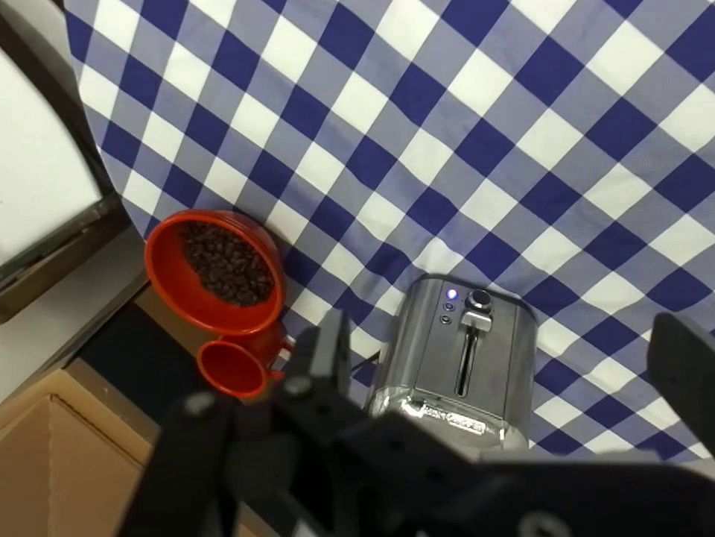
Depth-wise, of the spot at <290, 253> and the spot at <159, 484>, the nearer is the spot at <159, 484>.
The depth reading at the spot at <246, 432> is 111 millimetres.
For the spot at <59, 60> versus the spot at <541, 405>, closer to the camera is the spot at <541, 405>.
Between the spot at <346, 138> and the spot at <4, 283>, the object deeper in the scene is the spot at <4, 283>.
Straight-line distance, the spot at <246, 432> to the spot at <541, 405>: 619 millimetres.
